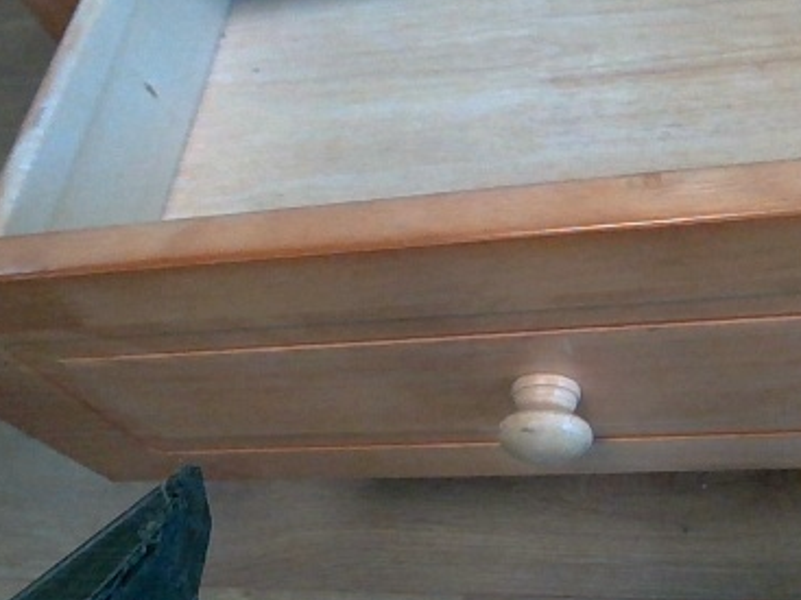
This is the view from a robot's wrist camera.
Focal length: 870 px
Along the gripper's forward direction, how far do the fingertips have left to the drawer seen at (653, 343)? 97 millimeters
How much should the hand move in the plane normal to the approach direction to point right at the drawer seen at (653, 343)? Right by 33 millimeters; down by 44 millimeters
